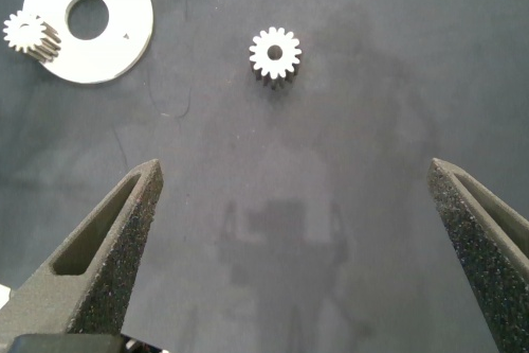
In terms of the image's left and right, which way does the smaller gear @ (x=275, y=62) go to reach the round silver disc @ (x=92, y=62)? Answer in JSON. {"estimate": "left"}
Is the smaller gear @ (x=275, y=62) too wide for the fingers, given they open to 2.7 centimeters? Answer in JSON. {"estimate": true}
